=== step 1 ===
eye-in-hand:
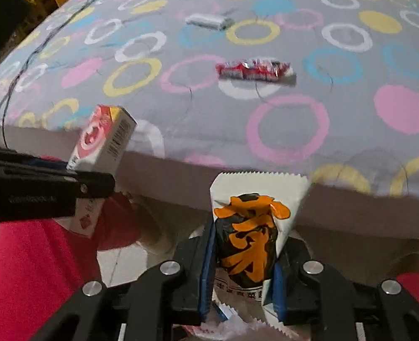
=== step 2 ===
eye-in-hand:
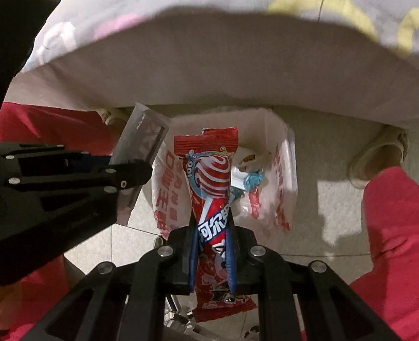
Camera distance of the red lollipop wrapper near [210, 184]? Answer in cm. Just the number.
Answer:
10.3
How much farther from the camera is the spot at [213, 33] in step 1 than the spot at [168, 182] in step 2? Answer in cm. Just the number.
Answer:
9.1
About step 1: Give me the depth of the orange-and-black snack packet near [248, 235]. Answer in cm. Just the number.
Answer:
9.4
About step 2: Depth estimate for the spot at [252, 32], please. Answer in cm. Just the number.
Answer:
12.3
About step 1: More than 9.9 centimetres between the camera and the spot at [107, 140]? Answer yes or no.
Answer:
yes
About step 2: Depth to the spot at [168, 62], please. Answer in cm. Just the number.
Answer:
19.2
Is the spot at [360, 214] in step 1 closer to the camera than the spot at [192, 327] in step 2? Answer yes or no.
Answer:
yes
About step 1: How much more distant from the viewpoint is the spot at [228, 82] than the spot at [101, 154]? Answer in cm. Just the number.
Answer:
18.3
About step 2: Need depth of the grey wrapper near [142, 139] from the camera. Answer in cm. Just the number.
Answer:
14.4
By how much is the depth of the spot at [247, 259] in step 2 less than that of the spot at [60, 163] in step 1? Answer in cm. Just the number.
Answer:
10.5
